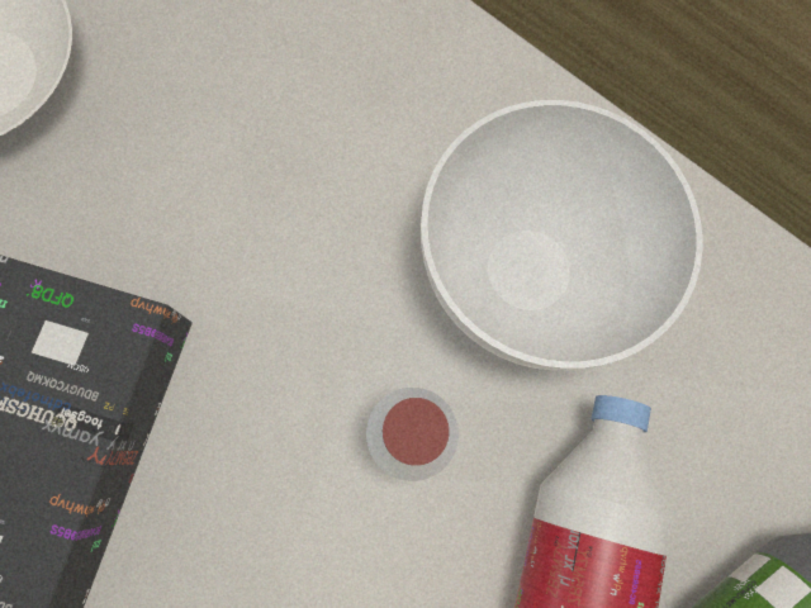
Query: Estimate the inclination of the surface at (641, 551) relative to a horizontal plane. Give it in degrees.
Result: 19
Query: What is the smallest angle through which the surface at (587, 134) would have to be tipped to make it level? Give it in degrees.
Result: 80
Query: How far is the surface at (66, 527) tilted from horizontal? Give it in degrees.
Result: 0
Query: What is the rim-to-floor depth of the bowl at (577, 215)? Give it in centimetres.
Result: 7.8
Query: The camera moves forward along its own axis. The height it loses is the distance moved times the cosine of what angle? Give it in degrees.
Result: 13
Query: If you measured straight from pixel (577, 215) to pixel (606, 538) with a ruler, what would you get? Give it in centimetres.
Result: 19.3
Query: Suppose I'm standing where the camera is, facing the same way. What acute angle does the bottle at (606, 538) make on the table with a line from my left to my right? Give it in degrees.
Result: 75
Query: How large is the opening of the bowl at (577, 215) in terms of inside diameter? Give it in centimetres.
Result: 14.0
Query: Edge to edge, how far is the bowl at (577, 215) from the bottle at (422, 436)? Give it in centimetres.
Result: 3.4
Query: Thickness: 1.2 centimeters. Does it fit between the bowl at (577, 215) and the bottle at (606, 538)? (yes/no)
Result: yes
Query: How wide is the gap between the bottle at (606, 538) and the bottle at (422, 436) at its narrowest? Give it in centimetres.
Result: 5.4
